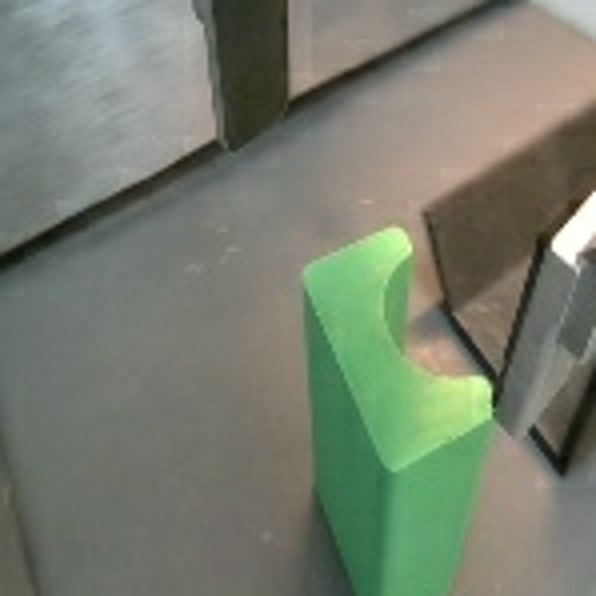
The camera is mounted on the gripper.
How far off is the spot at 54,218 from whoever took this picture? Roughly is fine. 34cm
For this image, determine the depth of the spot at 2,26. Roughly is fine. 33cm
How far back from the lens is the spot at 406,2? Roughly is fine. 41cm
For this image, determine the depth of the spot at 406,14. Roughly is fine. 41cm
